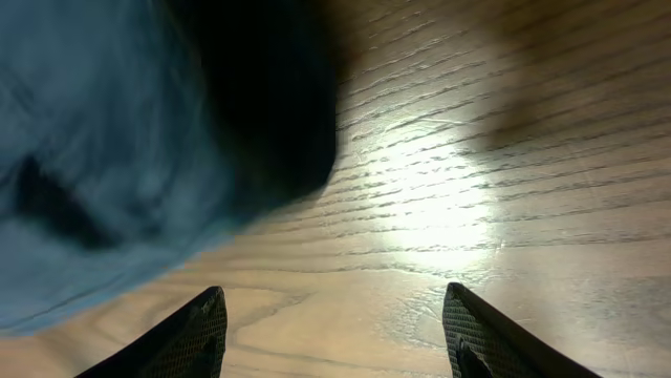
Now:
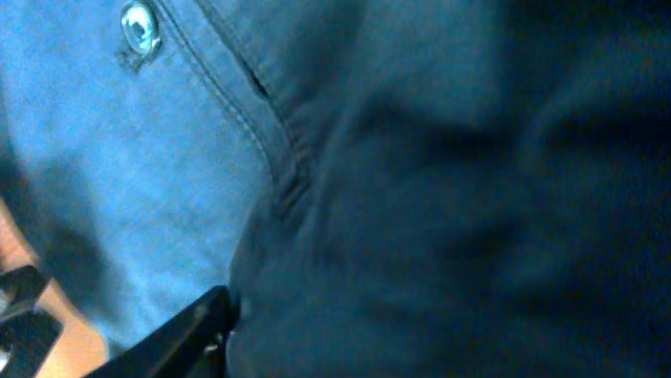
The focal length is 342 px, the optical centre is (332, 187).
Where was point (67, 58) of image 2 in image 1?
out of view
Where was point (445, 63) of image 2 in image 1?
[106, 0]
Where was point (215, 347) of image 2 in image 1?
on the gripper
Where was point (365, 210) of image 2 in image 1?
[93, 90]
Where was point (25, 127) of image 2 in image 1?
out of view
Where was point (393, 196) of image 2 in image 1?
[106, 81]
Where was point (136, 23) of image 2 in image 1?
out of view
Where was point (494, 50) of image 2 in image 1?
out of view
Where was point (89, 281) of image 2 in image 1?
out of view
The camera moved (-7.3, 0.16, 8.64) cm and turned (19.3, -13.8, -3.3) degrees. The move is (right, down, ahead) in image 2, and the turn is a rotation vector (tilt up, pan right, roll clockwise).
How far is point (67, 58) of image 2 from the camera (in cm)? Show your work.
Same point in image 1: out of view, so can't triangulate
Depth by eye ≈ 12.6 cm
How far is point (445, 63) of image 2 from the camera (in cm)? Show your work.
Same point in image 1: (106, 0)
Lens distortion: small
With the camera's turn undone = (106, 0) rotated by (-19.3, 13.8, 3.3) degrees = (233, 135)
Disparity in x = 233 - 445 = -212 px
Pixels from centre = 233 - 332 = -99 px
Depth = (focal length · move right - pixels from centre · move ahead) / disparity = (342 · (-7.3) - (-99) · 8.64) / (-212) = (-2496.6 - (-855.36)) / (-212) = -1641.24 / (-212) = 7.7 cm
